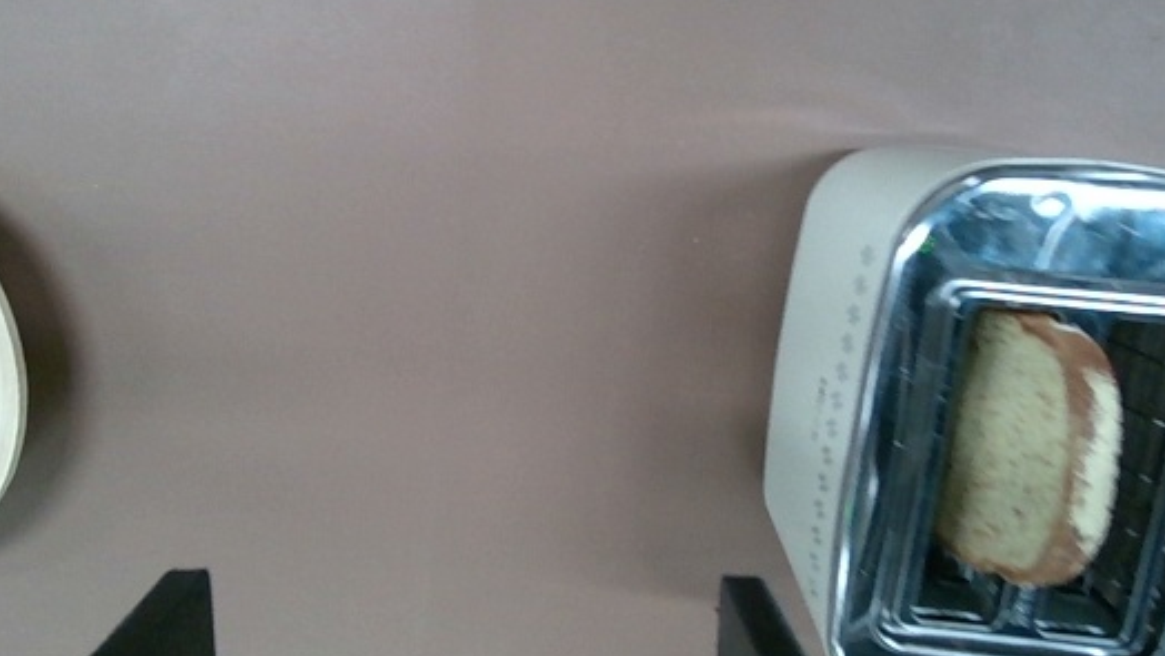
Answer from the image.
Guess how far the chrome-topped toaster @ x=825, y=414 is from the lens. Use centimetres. 39.7 cm
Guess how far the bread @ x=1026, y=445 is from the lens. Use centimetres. 32.3 cm
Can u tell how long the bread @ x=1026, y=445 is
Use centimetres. 10.2 cm
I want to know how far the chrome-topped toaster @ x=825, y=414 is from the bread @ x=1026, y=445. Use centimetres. 9.0 cm
